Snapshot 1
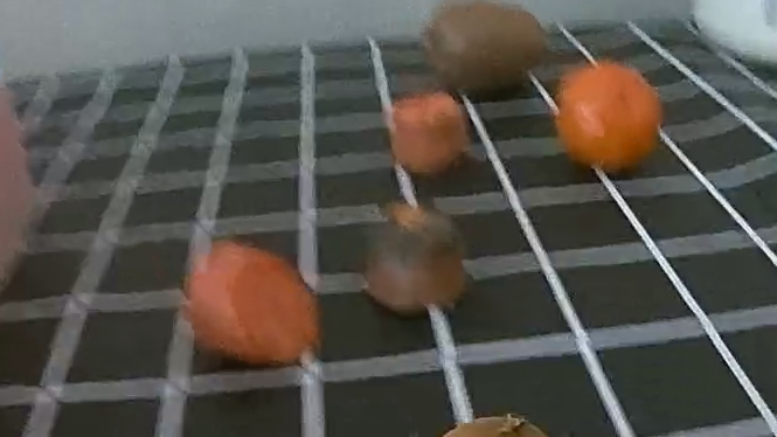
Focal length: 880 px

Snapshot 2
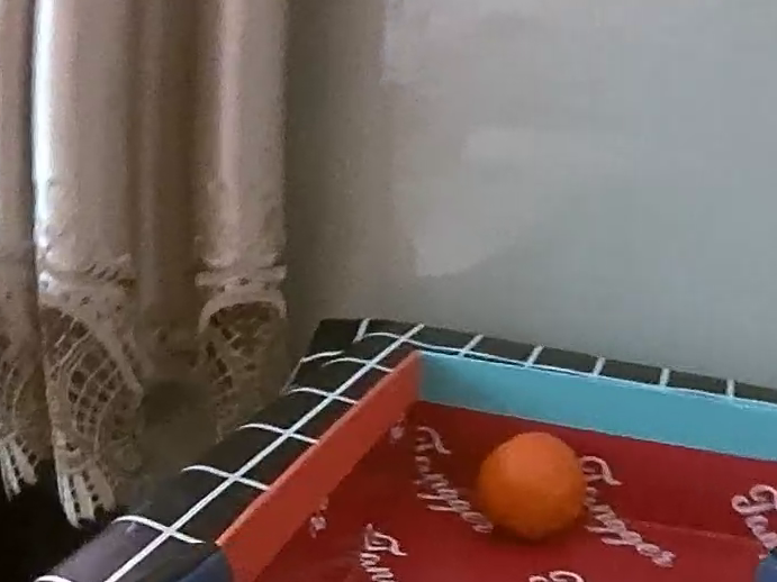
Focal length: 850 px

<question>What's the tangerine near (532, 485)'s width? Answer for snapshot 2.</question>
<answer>4.0 centimetres.</answer>
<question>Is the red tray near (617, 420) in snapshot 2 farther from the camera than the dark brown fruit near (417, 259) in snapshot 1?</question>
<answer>Yes.</answer>
